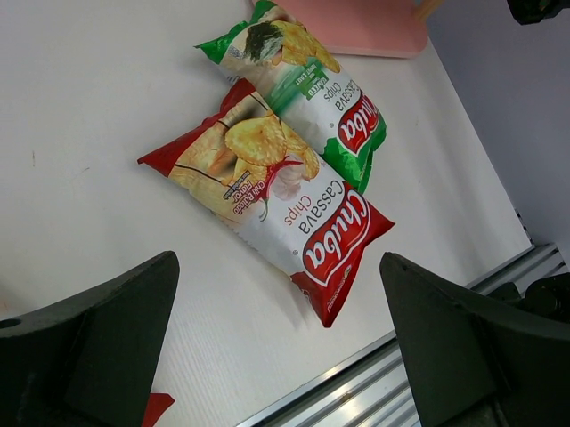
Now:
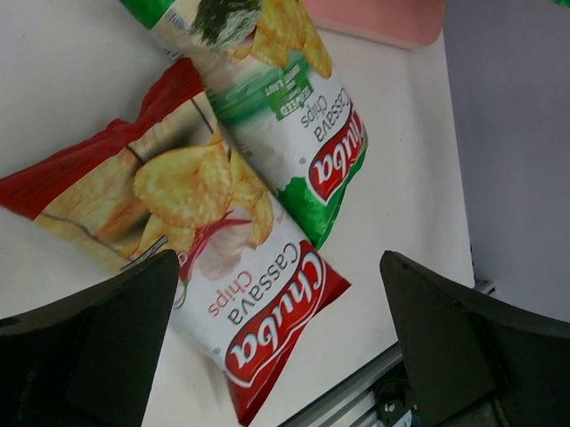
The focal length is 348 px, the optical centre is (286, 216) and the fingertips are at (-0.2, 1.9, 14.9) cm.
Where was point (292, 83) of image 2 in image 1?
[312, 74]
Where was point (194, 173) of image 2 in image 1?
[260, 133]
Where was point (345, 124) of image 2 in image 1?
[358, 101]
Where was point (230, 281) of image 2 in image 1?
[296, 202]
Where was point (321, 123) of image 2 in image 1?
[339, 99]
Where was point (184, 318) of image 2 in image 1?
[269, 226]
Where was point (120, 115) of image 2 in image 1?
[208, 116]
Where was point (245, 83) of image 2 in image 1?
[282, 81]
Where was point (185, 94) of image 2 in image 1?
[246, 92]
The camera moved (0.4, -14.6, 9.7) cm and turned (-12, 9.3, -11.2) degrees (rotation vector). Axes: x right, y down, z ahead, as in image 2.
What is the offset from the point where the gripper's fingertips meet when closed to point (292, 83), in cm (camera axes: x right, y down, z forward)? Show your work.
In image 1: (312, 74)
Lens distortion: small
Corrected for the turn = (312, 74) rotated by (12, -9.3, 11.2) degrees = (293, -16)
Disparity in y = -16 − 83 = -99 px
Pixels from centre = -16 − 216 = -232 px
Depth = (focal length × move down − pixels from centre × move ahead) / disparity = (348 × (-14.6) − (-232) × 9.7) / (-99) = (-5080.8 − (-2250.4)) / (-99) = -2830.4 / (-99) = 28.6 cm
Right of the camera = (x − centre x) × depth / focal length = (292 − 286) × 28.6 / 348 = 0.5 cm
Down from the camera = (y − centre y) × depth / focal length = (83 − 216) × 28.6 / 348 = -10.9 cm
From the fingertips = (right, down, depth) − fingertips = (0.5, -10.9, 28.6) − (-0.2, 1.9, 14.9) = (0.7, -12.8, 13.7) cm
Is that point where the fingertips would close? no
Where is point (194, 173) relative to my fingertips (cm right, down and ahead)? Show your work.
In image 1: (260, 133)
Lens distortion: small
Corrected for the turn = (260, 133) rotated by (12, -9.3, 11.2) degrees = (224, 38)
Disparity in y = 38 − 173 = -135 px
Pixels from centre = 38 − 216 = -178 px
Depth = (focal length × move down − pixels from centre × move ahead) / disparity = (348 × (-14.6) − (-178) × 9.7) / (-135) = (-5080.8 − (-1726.6)) / (-135) = -3354.2 / (-135) = 24.8 cm
Right of the camera = (x − centre x) × depth / focal length = (194 − 286) × 24.8 / 348 = -6.6 cm
Down from the camera = (y − centre y) × depth / focal length = (173 − 216) × 24.8 / 348 = -3.1 cm
From the fingertips = (right, down, depth) − fingertips = (-6.6, -3.1, 24.8) − (-0.2, 1.9, 14.9) = (-6.4, -5.0, 9.9) cm
Is that point where the fingertips would close? no
